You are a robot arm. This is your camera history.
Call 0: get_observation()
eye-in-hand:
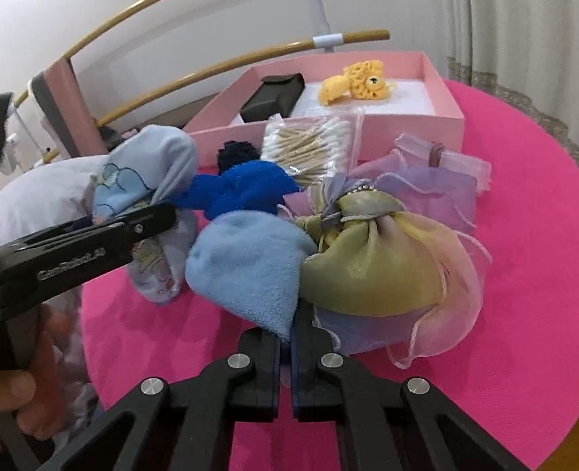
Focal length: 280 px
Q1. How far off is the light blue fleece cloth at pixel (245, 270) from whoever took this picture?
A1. Roughly 10 centimetres.

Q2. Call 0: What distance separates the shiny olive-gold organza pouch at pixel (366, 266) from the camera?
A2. Roughly 10 centimetres.

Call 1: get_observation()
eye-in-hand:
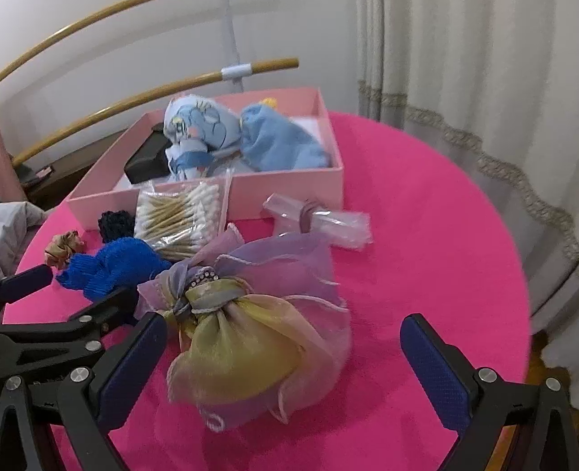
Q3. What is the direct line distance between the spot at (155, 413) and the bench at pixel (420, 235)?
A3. Roughly 25 centimetres.

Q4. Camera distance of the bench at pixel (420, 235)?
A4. Roughly 23 centimetres.

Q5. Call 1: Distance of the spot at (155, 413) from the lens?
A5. Roughly 13 centimetres.

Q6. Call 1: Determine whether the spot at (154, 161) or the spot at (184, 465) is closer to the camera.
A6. The spot at (184, 465).

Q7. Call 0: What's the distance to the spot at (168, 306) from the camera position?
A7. Roughly 19 centimetres.

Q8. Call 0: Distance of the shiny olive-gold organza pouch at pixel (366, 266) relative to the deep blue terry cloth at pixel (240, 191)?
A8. Roughly 10 centimetres.

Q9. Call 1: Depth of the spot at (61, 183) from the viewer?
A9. Roughly 109 centimetres.

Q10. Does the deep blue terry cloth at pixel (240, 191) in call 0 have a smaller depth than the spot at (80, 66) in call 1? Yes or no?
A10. Yes.

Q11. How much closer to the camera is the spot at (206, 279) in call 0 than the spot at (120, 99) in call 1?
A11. 112 centimetres.

